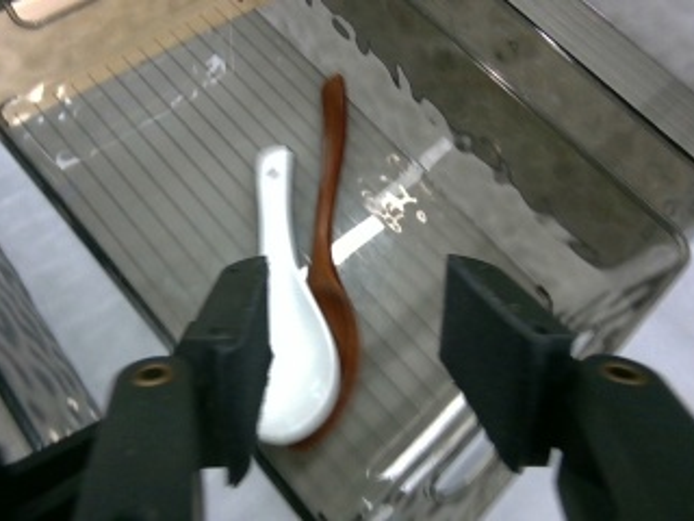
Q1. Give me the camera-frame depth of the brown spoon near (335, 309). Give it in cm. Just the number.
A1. 21.1

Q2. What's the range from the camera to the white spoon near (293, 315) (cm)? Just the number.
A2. 20.4

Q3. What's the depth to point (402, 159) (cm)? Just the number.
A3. 24.8

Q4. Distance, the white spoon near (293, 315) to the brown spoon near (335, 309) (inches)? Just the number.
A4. 0.8

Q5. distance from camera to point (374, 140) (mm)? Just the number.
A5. 249

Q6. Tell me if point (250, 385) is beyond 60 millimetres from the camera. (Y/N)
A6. Y.

